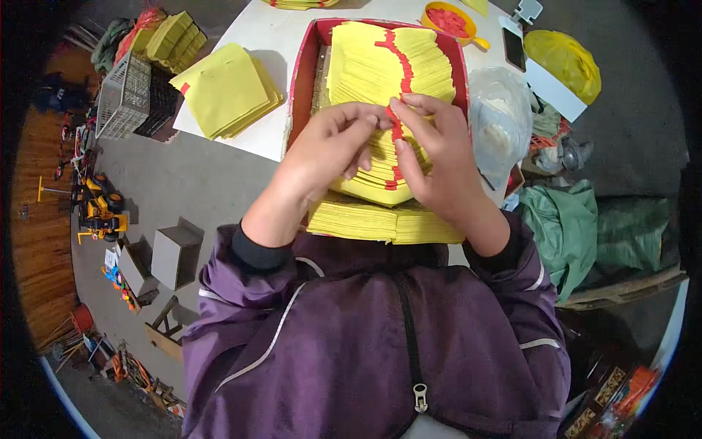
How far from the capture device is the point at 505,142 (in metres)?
0.38

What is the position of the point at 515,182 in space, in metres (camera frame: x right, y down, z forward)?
(0.583, -0.132, 0.655)

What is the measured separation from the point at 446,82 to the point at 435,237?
0.23m

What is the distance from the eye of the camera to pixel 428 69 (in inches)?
10.79

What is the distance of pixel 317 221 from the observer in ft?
0.92

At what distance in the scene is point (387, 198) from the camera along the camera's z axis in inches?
11.69

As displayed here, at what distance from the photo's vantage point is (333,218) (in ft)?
0.92

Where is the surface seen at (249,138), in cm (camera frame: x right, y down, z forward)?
(-21.2, -15.9, 39.4)

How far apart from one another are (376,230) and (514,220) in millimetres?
208

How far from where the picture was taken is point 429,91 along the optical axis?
0.27 m

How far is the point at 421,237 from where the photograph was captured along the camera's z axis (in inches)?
11.30

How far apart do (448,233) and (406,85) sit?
0.707ft

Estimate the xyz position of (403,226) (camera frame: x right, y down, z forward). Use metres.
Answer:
(0.062, 0.011, 0.286)

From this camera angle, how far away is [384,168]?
285 mm

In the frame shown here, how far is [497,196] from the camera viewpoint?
0.43 meters

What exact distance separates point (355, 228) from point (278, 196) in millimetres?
117
